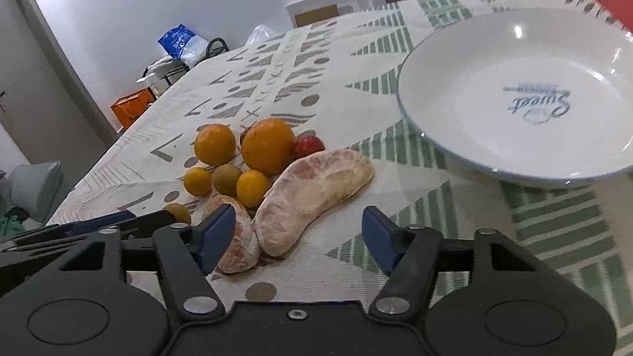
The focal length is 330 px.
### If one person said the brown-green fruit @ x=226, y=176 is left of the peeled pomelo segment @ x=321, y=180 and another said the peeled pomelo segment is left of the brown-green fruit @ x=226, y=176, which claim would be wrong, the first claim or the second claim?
The second claim.

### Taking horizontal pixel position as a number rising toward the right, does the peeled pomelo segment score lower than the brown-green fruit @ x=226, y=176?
No.

